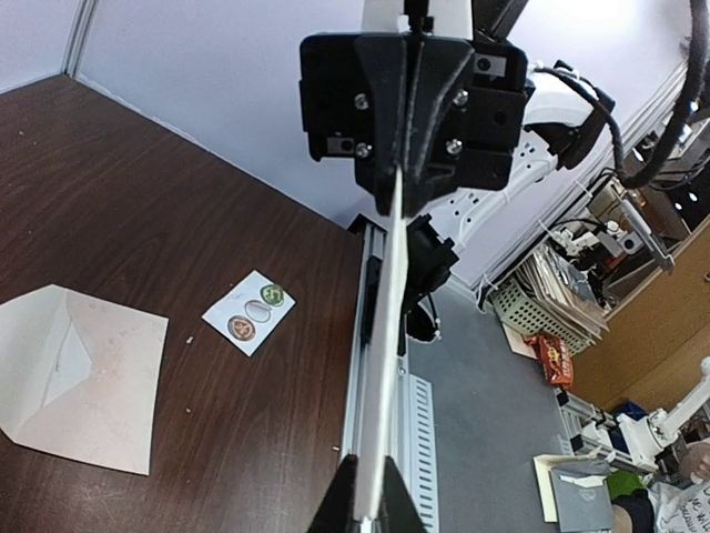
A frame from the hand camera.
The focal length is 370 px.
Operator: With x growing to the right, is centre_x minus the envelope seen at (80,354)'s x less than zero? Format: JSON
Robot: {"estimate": "no"}
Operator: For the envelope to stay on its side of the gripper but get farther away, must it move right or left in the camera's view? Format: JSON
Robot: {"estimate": "left"}
